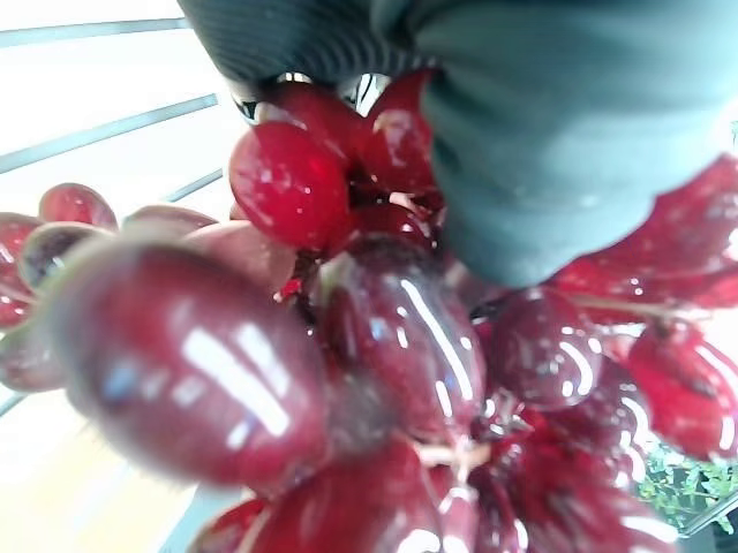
Taking depth into account, what's the distance between the surface at (459, 212) and the surface at (541, 380) (cm)? Leave out the unit.
Answer:
3.6
For this image, determine the depth of the surface at (541, 380). Measure in cm. Leave out the unit.
Answer:
7.0
For the log: distance between the surface at (348, 365) and the surface at (129, 251) (cm)? Leave out the unit.
Answer:
4.0
Say the depth of the surface at (535, 322). Measure in cm. Leave out the unit.
Answer:
7.1
Estimate the camera's range to the surface at (341, 61). Measure in cm. Leave out the unit.
Answer:
7.0
